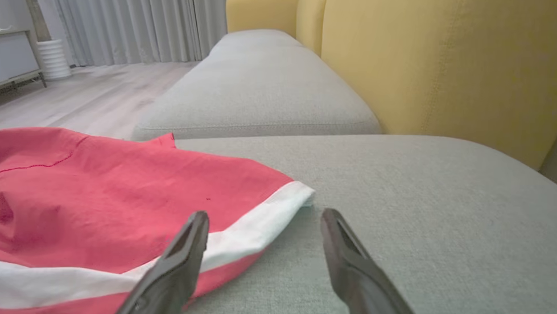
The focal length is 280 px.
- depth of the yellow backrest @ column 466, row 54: 51 centimetres
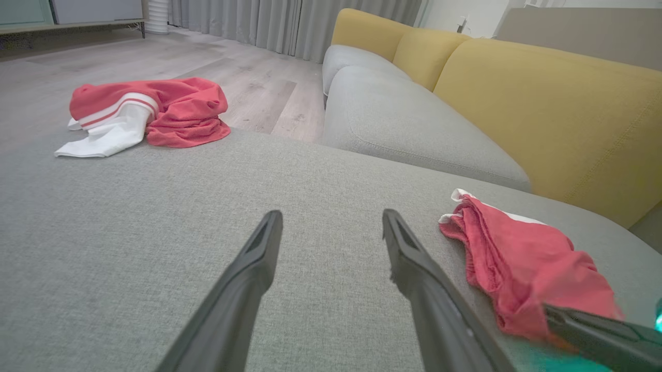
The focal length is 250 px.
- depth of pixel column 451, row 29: 215 centimetres
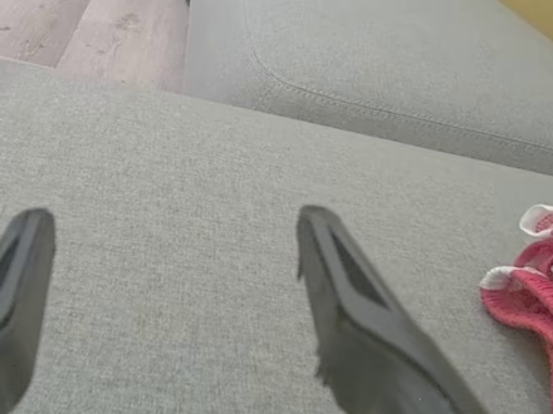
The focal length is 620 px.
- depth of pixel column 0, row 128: 33 centimetres
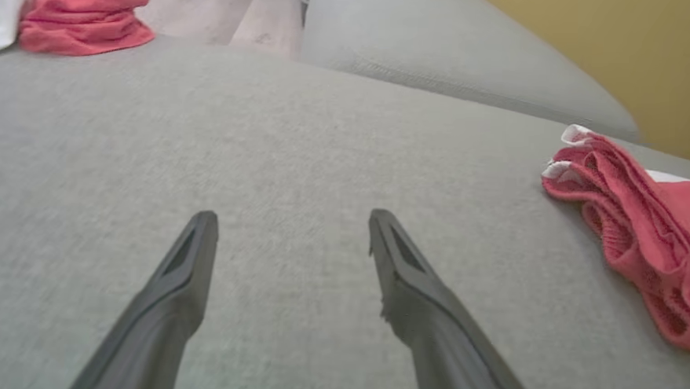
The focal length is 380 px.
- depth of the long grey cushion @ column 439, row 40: 67 centimetres
